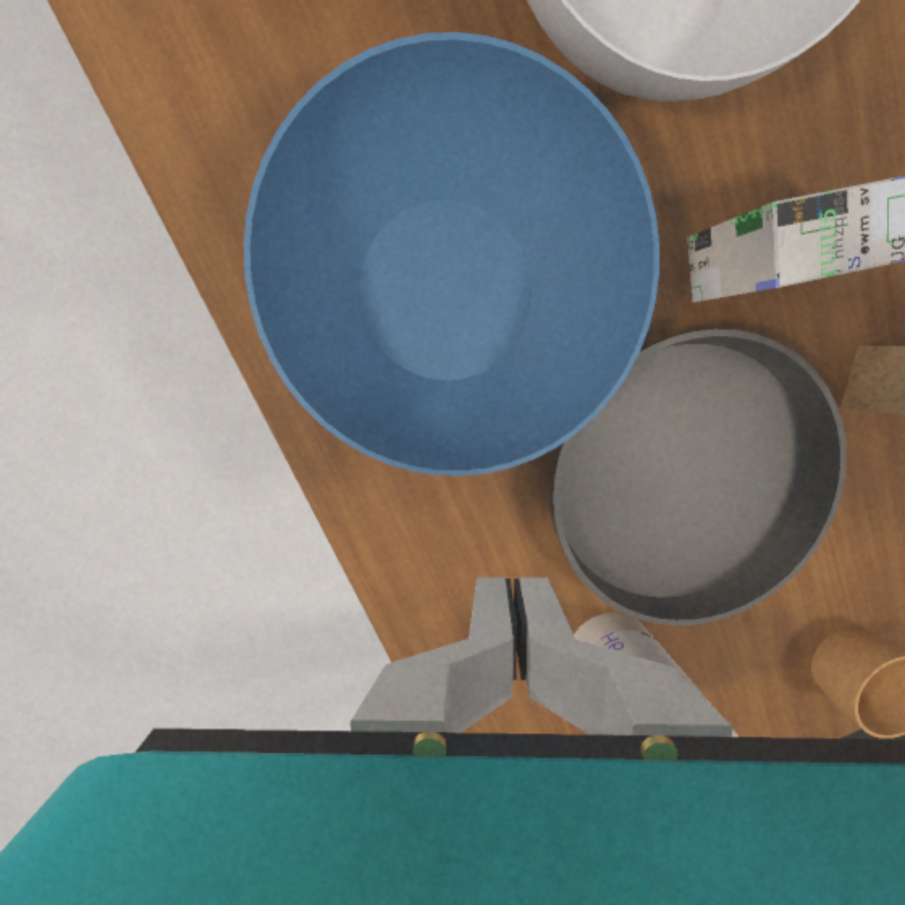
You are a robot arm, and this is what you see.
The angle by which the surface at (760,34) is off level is 52 degrees.
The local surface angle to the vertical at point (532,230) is 45 degrees.
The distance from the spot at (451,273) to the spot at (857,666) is 26.1 cm.
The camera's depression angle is 77 degrees.
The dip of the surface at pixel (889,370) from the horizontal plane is 90 degrees.
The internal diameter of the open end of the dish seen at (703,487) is 12.3 cm.
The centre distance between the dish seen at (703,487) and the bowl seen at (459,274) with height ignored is 13.2 cm.
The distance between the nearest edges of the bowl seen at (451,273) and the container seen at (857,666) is 19.5 cm.
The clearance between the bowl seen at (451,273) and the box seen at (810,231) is 4.0 cm.
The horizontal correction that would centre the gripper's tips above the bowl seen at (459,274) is 9.0 cm.
